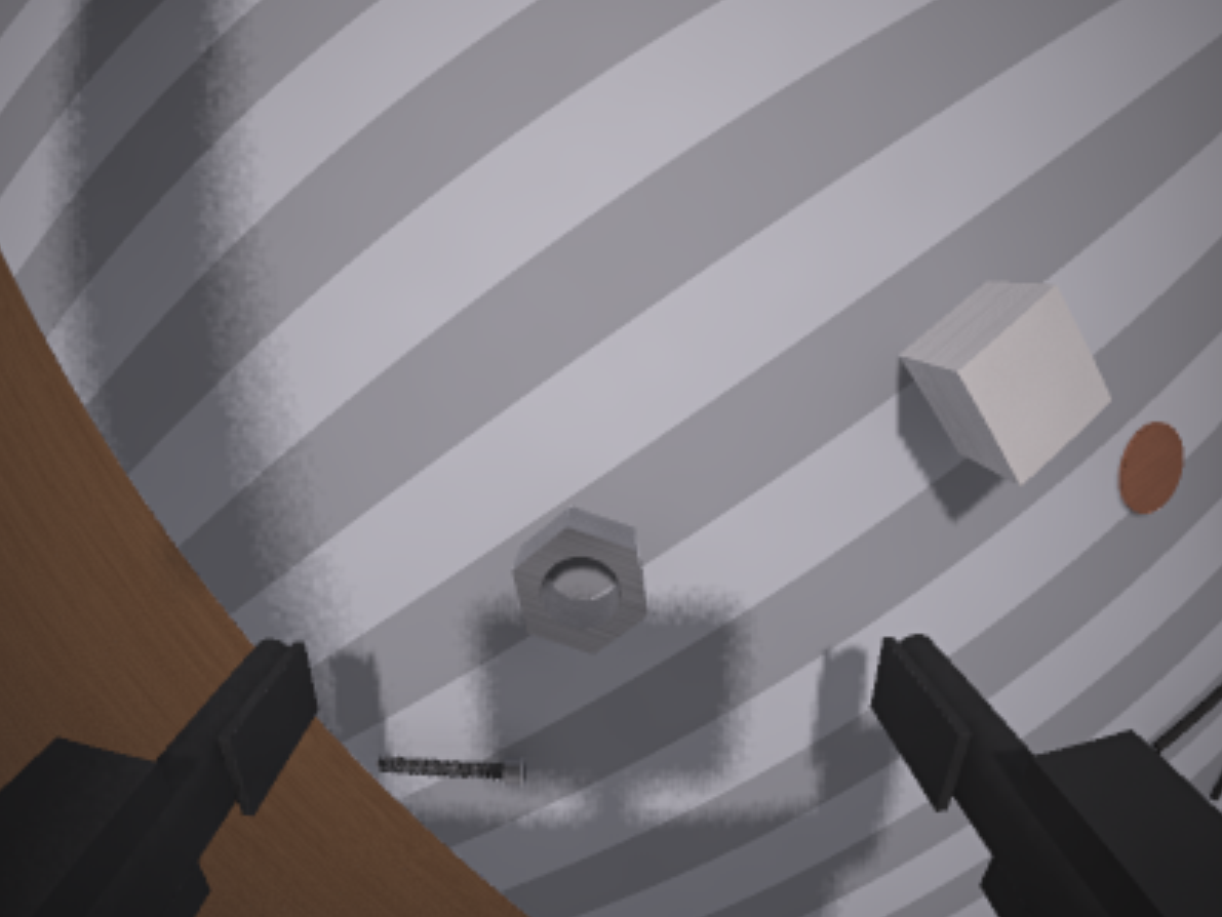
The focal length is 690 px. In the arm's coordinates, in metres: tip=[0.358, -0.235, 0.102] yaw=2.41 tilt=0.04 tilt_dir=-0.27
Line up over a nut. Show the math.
Nut: pixel (567, 610)
Where the gripper would land: (597, 631)
Gap right in the picture ≈ -0.007 m
Gap up in the picture ≈ 0.002 m
Picture right, in the arm's axes = (cos(yaw), sin(yaw)) = (cos(2.41), sin(2.41)) = (-0.744, 0.668)
Picture up, in the arm's axes = (-sin(yaw), cos(yaw)) = (-0.668, -0.744)
Move = gap right × picture right + gap up × picture up = -0.007 × (-0.744, 0.668) + 0.002 × (-0.668, -0.744) = (0.004, -0.006) m
Goal = tip + move = (0.358, -0.235) + (0.004, -0.006) = (0.362, -0.241) m
Length of the move = √(0.004² + (-0.006)²) = 0.007 m
Lined up before the move (within 0.02 m)? 0.007 < 0.02, so yes
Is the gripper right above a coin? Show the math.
Coin: pixel (1149, 466)
Where the gripper would land: (597, 631)
Gap right in the picture ≈ 0.145 m
Gap up in the picture ≈ 0.031 m
Picture right, in the arm's axes = (cos(yaw), sin(yaw)) = (cos(2.41), sin(2.41)) = (-0.744, 0.668)
Picture up, in the arm's axes = (-sin(yaw), cos(yaw)) = (-0.668, -0.744)
Move = gap right × picture right + gap up × picture up = 0.145 × (-0.744, 0.668) + 0.031 × (-0.668, -0.744) = (-0.129, 0.074) m
Goal = tip + move = (0.358, -0.235) + (-0.129, 0.074) = (0.229, -0.161) m
Length of the move = √((-0.129)² + 0.074²) = 0.149 m
Lined up (within 0.02 m)? 0.149 ≥ 0.02, so no
